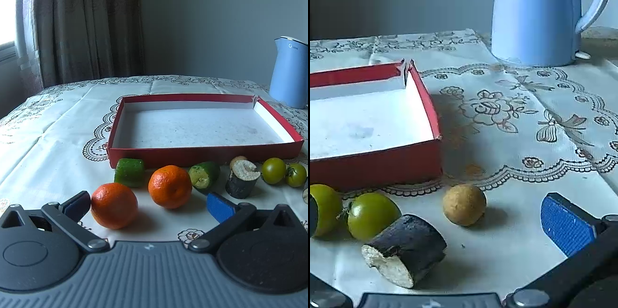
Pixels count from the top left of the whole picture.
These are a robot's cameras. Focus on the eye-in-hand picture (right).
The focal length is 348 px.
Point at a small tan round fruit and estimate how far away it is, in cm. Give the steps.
Position in the image: (464, 204)
Endpoints: (442, 205), (486, 205)
Apparent size = 486 - 442 = 44 px
Actual size ≈ 2.9 cm
Depth = focal length * actual size / apparent size = 348 * 2.9 / 44 = 22.9 cm
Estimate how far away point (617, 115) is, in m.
0.36
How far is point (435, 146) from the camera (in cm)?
25.7
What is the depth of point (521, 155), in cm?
29.7
